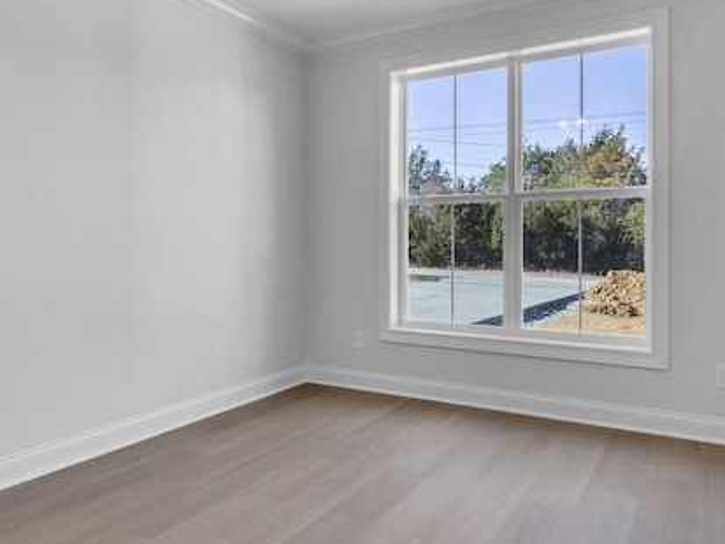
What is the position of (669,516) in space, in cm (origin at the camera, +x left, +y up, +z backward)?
(-125, -99, -222)

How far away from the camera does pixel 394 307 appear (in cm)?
420

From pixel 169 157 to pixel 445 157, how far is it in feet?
6.03

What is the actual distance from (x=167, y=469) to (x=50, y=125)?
1.78 metres

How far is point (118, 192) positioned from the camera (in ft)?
10.5

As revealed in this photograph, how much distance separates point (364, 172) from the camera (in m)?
4.23

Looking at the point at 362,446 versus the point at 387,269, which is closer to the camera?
the point at 362,446

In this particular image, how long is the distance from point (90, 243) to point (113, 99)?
79cm

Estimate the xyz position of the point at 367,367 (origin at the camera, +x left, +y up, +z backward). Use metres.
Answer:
(-0.05, -0.71, -4.28)

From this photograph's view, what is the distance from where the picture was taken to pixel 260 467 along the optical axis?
2.92 meters

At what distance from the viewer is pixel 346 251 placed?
4343mm

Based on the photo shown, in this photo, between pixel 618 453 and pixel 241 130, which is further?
pixel 241 130

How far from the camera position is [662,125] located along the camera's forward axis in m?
3.02

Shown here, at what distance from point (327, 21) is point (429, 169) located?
51.0 inches

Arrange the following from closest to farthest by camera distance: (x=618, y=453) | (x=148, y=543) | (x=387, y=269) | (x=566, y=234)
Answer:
1. (x=148, y=543)
2. (x=618, y=453)
3. (x=566, y=234)
4. (x=387, y=269)

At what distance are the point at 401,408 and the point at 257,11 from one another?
2.89 m

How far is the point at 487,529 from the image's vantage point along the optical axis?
221cm

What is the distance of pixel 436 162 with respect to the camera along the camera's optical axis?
160 inches

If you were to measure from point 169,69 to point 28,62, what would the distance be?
815mm

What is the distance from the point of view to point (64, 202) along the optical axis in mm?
2943

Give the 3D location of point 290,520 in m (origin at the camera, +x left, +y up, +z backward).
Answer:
(0.28, -0.99, -2.36)

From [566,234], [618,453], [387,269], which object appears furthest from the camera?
[387,269]

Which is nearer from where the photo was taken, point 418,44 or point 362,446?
point 362,446
